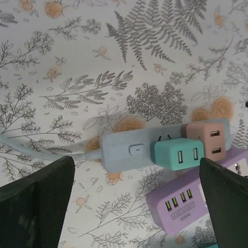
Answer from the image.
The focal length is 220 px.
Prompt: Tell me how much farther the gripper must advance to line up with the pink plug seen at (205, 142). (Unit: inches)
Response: 2.2 inches

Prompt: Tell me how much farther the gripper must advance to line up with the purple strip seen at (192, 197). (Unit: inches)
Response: 1.3 inches

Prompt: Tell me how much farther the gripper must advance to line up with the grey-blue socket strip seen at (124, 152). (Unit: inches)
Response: 2.3 inches

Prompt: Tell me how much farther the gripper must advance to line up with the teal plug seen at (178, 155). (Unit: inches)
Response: 1.5 inches

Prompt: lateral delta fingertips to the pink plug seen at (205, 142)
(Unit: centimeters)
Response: right: 7.1 centimeters

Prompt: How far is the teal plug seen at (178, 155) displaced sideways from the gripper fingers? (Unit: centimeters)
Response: right: 4.1 centimeters

